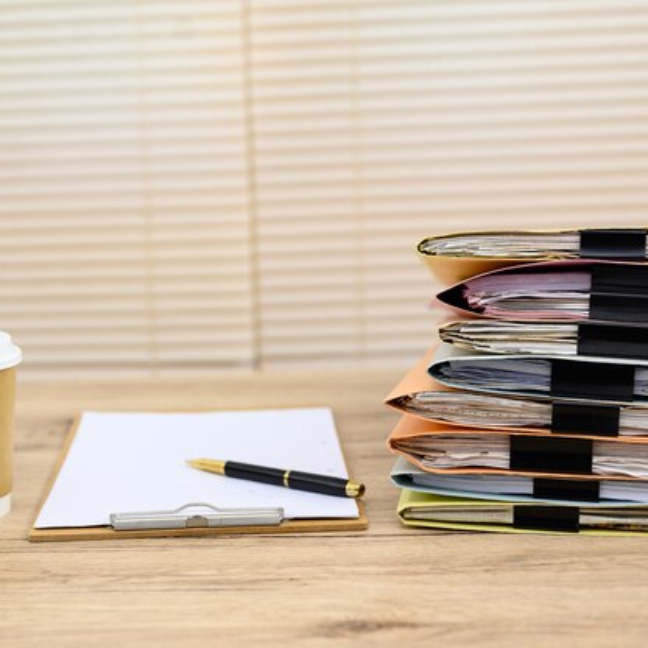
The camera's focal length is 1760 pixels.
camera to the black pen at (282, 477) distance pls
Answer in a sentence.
The black pen at (282, 477) sits 49.5 inches from the camera.
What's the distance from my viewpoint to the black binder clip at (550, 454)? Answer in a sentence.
The black binder clip at (550, 454) is at a depth of 45.6 inches.
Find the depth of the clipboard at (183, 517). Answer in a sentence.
The depth of the clipboard at (183, 517) is 47.0 inches.
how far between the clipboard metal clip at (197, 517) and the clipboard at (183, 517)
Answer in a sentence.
Between the clipboard metal clip at (197, 517) and the clipboard at (183, 517), the distance is 0.4 inches.
